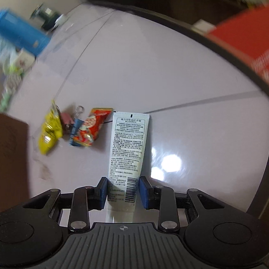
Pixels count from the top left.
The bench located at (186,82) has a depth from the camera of 19.8 centimeters.
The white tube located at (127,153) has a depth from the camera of 15.0 centimeters.
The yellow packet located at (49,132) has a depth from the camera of 27.0 centimeters.
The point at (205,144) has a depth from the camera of 16.7 centimeters.
